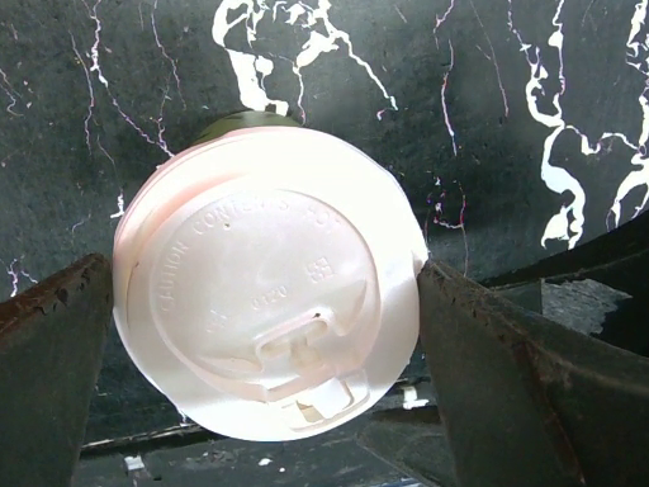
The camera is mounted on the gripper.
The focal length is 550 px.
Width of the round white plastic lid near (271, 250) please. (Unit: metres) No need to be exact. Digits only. 0.08
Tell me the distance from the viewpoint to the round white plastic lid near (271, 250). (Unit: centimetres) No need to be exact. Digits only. 14
